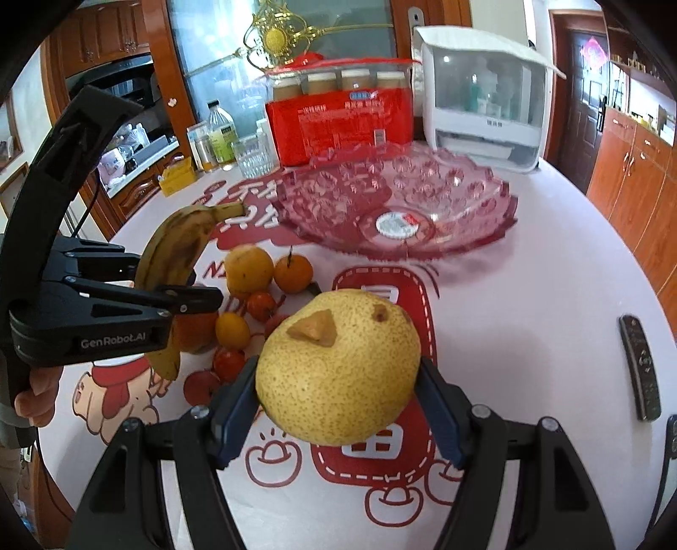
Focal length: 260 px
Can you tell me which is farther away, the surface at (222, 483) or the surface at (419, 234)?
the surface at (419, 234)
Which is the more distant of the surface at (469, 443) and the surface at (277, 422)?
the surface at (277, 422)
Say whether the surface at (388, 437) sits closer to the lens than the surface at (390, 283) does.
yes
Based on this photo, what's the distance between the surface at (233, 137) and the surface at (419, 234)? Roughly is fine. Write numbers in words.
fifty-five centimetres
